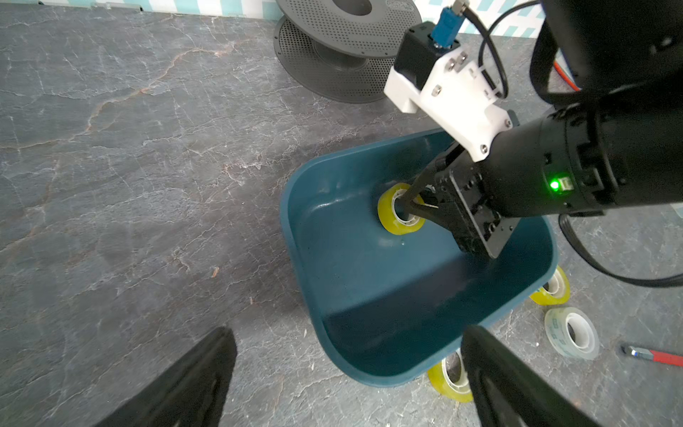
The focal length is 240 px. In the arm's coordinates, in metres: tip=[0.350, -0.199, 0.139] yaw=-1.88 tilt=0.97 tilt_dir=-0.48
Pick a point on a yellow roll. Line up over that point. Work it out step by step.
Yellow roll: pixel (551, 297)
Spot straight below the gripper: (321, 340)
Offset right in the picture ≈ 0.260 m
Offset up in the picture ≈ 0.037 m
Picture right, in the arm's axes = (cos(yaw), sin(yaw)) = (cos(-1.88), sin(-1.88)) = (-0.304, -0.953)
Picture up, in the arm's axes = (-sin(yaw), cos(yaw)) = (0.953, -0.304)
Move = offset right × picture right + offset up × picture up = 0.260 × (-0.304, -0.953) + 0.037 × (0.953, -0.304) = (-0.044, -0.259) m
Target = tip + move = (0.350, -0.199) + (-0.044, -0.259) = (0.306, -0.458) m
Length of the move = √((-0.044)² + (-0.259)²) = 0.263 m
Lined up to begin with (within 0.02 m)? 0.263 ≥ 0.02, so no
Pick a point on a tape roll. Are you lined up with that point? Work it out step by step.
Tape roll: pixel (570, 330)
Spot straight below the gripper: (321, 340)
Offset right in the picture ≈ 0.289 m
Offset up in the picture ≈ 0.007 m
Picture right, in the arm's axes = (cos(yaw), sin(yaw)) = (cos(-1.88), sin(-1.88)) = (-0.304, -0.953)
Picture up, in the arm's axes = (-sin(yaw), cos(yaw)) = (0.953, -0.304)
Move = offset right × picture right + offset up × picture up = 0.289 × (-0.304, -0.953) + 0.007 × (0.953, -0.304) = (-0.081, -0.278) m
Target = tip + move = (0.350, -0.199) + (-0.081, -0.278) = (0.269, -0.477) m
Length of the move = √((-0.081)² + (-0.278)²) = 0.290 m
Lined up (within 0.02 m)? 0.290 ≥ 0.02, so no
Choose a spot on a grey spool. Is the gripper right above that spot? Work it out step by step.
Grey spool: pixel (347, 79)
Spot straight below the gripper: (321, 340)
Offset right in the picture ≈ 0.032 m
Offset up in the picture ≈ 0.310 m
Picture right, in the arm's axes = (cos(yaw), sin(yaw)) = (cos(-1.88), sin(-1.88)) = (-0.304, -0.953)
Picture up, in the arm's axes = (-sin(yaw), cos(yaw)) = (0.953, -0.304)
Move = offset right × picture right + offset up × picture up = 0.032 × (-0.304, -0.953) + 0.310 × (0.953, -0.304) = (0.286, -0.125) m
Target = tip + move = (0.350, -0.199) + (0.286, -0.125) = (0.636, -0.324) m
Length of the move = √(0.286² + (-0.125)²) = 0.312 m
Lined up (within 0.02 m)? 0.312 ≥ 0.02, so no
